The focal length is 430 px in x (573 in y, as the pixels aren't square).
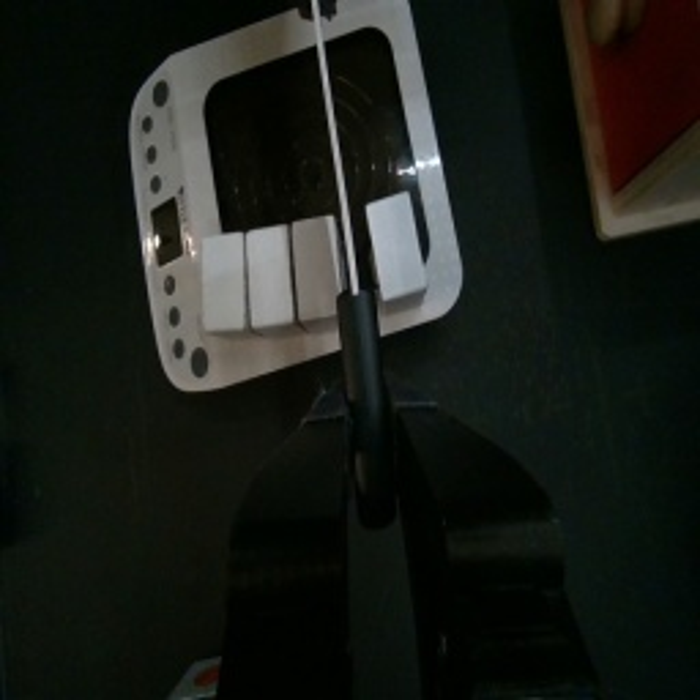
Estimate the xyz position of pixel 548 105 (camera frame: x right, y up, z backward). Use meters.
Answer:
(0.124, 0.115, -0.266)

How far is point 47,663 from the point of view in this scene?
26.8 centimetres

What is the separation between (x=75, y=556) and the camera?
27.1 centimetres

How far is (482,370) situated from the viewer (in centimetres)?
25.5

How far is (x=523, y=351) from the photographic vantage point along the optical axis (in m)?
0.254

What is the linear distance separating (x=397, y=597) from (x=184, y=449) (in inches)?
5.82

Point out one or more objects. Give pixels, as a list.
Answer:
- white cutting board (187, 329)
- sushi roll (329, 261)

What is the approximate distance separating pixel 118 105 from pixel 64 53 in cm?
5.4

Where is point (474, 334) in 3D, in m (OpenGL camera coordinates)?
(0.075, 0.007, -0.257)

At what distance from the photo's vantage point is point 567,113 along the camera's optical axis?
0.265 metres

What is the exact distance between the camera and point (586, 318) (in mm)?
254

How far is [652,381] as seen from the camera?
0.814ft

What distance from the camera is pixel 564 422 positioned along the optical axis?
25.0 cm

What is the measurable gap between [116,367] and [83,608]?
115 mm

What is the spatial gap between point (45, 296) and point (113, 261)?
0.052 m
